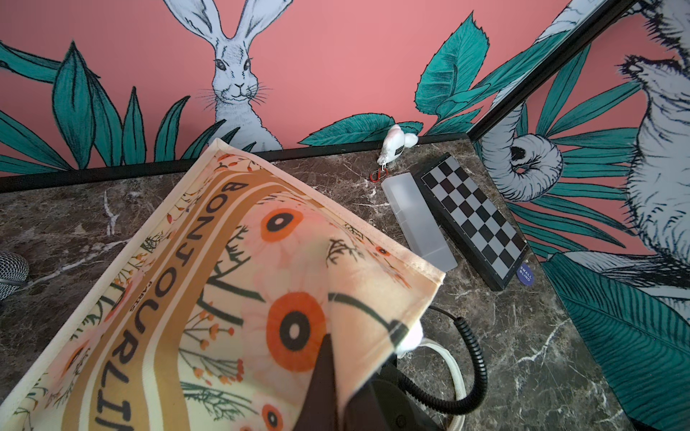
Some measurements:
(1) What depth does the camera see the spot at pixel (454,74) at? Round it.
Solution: I'd estimate 20in.
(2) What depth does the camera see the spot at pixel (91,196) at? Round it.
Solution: I'd estimate 14in.
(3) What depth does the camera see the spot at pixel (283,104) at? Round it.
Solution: I'd estimate 17in.
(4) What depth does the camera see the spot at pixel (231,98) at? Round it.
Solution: I'd estimate 15in.
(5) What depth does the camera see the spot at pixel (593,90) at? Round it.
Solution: I'd estimate 20in.
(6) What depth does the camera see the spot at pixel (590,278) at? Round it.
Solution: I'd estimate 22in.
